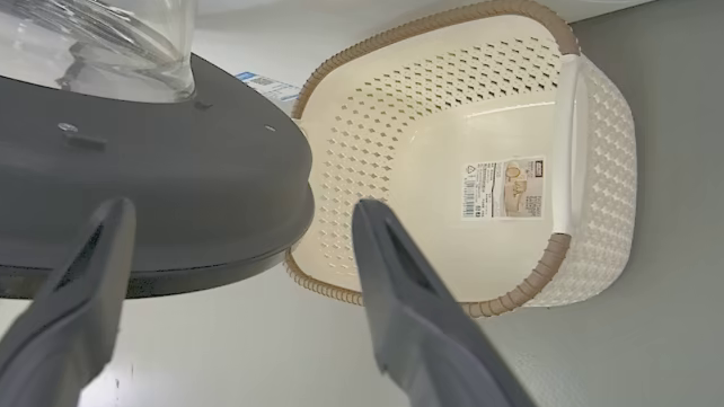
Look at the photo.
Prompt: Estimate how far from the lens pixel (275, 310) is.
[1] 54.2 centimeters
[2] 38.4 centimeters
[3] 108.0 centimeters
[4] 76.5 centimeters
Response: 4

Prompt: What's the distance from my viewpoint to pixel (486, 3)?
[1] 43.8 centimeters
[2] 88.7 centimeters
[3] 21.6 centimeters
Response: 1

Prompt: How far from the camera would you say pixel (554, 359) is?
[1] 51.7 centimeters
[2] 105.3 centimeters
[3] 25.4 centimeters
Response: 1

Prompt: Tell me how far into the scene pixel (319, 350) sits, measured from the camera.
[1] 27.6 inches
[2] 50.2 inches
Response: 1

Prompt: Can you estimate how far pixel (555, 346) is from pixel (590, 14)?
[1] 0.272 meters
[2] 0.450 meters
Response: 1

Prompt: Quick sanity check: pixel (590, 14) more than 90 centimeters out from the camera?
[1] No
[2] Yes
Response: 1

